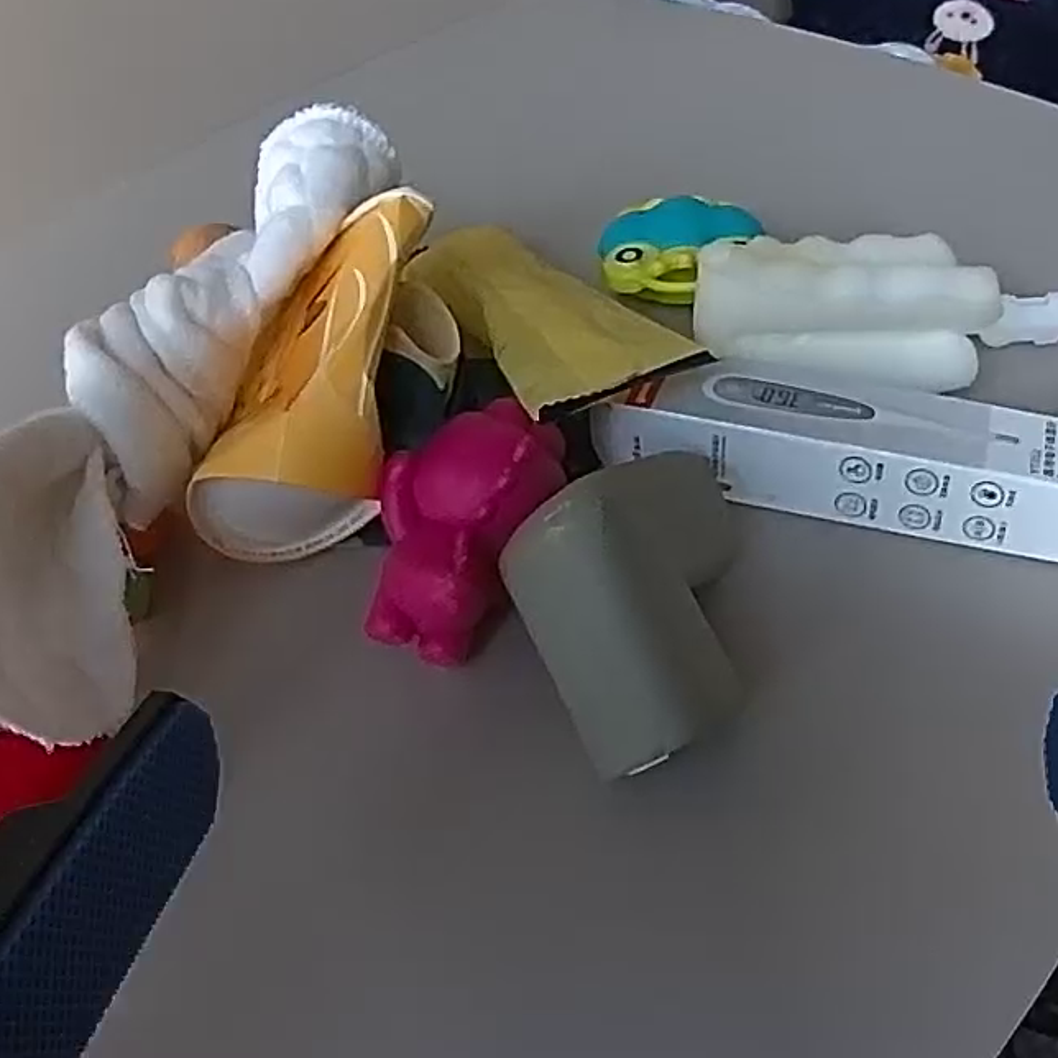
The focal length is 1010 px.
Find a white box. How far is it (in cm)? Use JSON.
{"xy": [891, 462], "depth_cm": 23.9}
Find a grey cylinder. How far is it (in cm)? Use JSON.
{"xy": [628, 630], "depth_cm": 19.6}
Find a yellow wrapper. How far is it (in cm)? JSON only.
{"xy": [546, 314], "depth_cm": 26.6}
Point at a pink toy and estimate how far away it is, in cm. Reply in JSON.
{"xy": [454, 523], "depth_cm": 22.5}
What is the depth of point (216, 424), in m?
0.25
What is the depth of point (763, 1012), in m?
0.17
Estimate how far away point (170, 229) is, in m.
0.40
